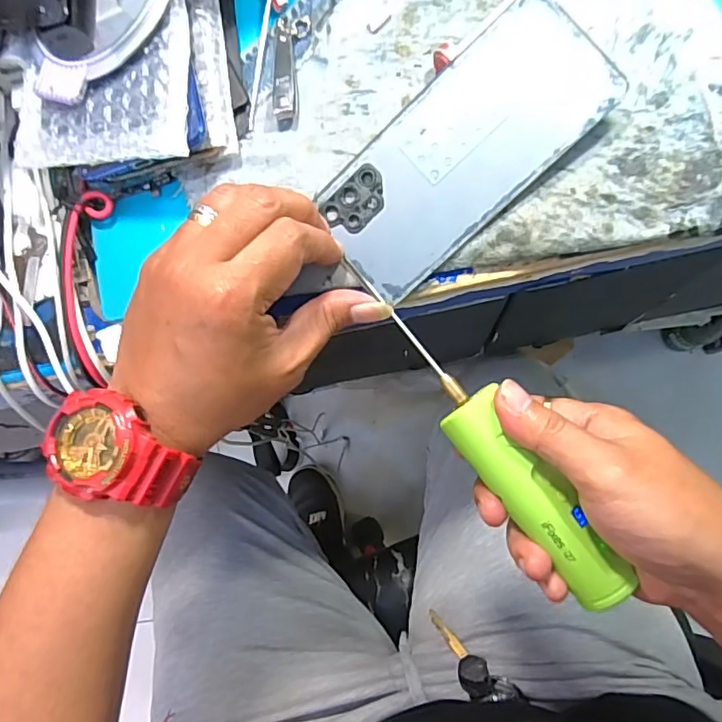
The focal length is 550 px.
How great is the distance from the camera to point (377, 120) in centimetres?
30.6

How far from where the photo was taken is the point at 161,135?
280mm

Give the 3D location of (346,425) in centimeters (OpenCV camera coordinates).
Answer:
(-2.9, 13.1, 108.1)

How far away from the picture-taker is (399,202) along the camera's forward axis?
0.291m

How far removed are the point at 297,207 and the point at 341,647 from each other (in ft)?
1.322

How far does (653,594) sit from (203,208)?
27.8 centimetres

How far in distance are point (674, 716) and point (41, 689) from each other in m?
0.431

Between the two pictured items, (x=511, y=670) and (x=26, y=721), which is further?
(x=511, y=670)

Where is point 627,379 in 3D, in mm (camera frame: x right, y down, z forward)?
(496, 37, 1027)

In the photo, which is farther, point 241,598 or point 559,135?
point 241,598

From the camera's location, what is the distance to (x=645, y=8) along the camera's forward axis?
294mm

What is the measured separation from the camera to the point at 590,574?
256 mm

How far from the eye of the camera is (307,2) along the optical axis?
318mm

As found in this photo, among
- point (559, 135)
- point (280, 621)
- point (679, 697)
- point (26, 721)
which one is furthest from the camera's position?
point (280, 621)

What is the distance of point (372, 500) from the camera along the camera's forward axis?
3.440 ft

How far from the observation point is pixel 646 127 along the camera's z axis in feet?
0.919

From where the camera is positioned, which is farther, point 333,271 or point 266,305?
point 333,271

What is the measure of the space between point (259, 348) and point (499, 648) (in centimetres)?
34.2

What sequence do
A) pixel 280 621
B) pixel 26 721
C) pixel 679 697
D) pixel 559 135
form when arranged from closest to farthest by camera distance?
pixel 26 721
pixel 559 135
pixel 679 697
pixel 280 621

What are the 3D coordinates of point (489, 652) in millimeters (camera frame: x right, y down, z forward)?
(106, 242, 437)

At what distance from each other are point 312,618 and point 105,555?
30.4 centimetres

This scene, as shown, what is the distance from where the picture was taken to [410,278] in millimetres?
292

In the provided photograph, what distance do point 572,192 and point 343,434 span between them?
2.757 feet
